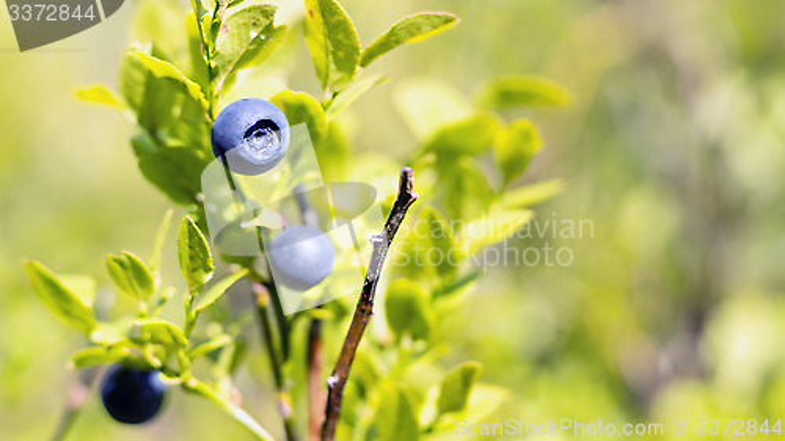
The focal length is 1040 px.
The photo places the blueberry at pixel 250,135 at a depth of 10.2 centimetres.
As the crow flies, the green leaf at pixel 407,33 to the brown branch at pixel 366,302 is 2.8 centimetres.
